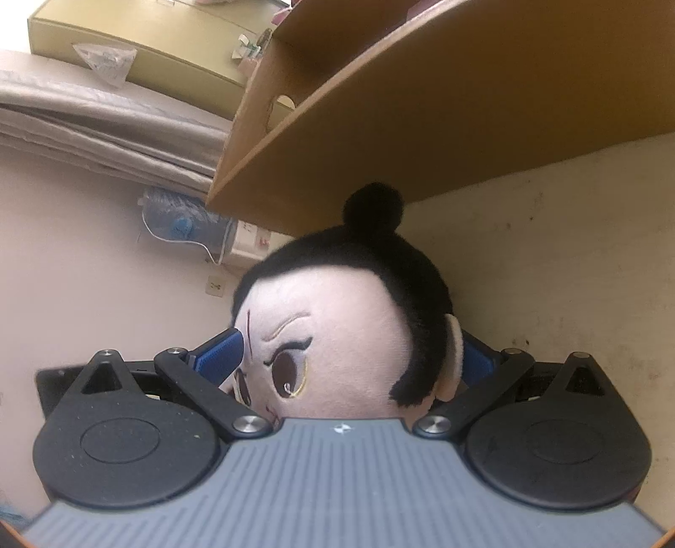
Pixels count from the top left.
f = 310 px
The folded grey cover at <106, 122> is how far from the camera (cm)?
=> It's 83 cm away.
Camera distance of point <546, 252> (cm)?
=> Maybe 16 cm.
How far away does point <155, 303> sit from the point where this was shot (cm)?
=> The camera is 128 cm from point <155, 303>.
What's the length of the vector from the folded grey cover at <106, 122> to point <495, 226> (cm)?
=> I get 128 cm.
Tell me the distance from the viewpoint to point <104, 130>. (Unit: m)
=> Roughly 0.85 m from the viewpoint.
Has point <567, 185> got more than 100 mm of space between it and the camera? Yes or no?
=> Yes
